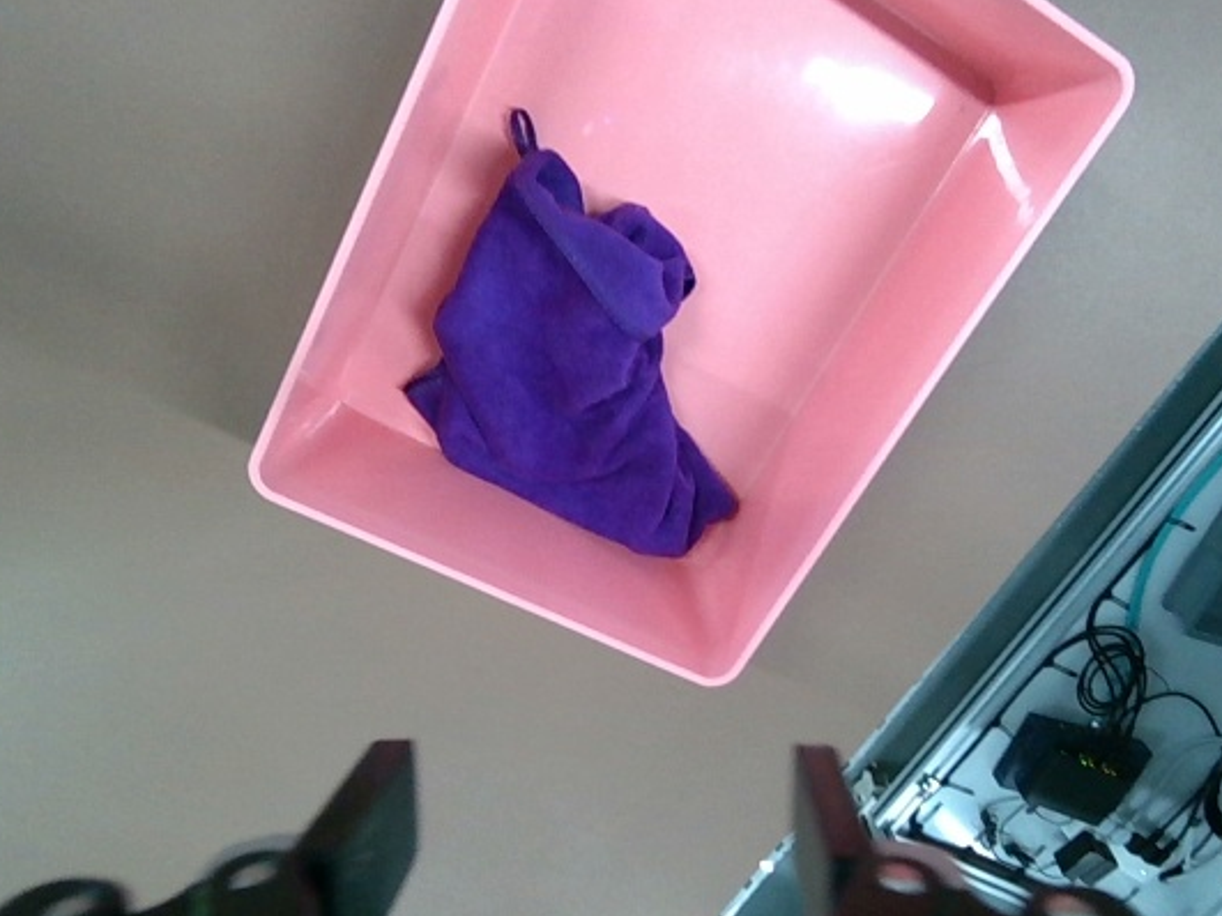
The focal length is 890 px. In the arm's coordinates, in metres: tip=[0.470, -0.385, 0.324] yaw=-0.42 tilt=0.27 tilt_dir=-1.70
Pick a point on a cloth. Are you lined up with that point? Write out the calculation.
Cloth: pixel (544, 399)
Where the gripper would land: (593, 369)
Gap right in the image ≈ -0.025 m
Gap up in the image ≈ -0.020 m
Image right, in the arm's axes = (cos(yaw), sin(yaw)) = (cos(-0.42), sin(-0.42)) = (0.913, -0.408)
Image up, in the arm's axes = (-sin(yaw), cos(yaw)) = (0.408, 0.913)
Move = gap right * image right + gap up * image up = -0.025 * (0.913, -0.408) + (-0.020) * (0.408, 0.913) = (-0.031, -0.008) m
New position = tip + move = (0.470, -0.385) + (-0.031, -0.008) = (0.439, -0.393) m
Distance to move = sqrt((-0.031)^2 + (-0.008)^2) = 0.032 m
Lined up (within 0.02 m)? 0.032 >= 0.02, so no
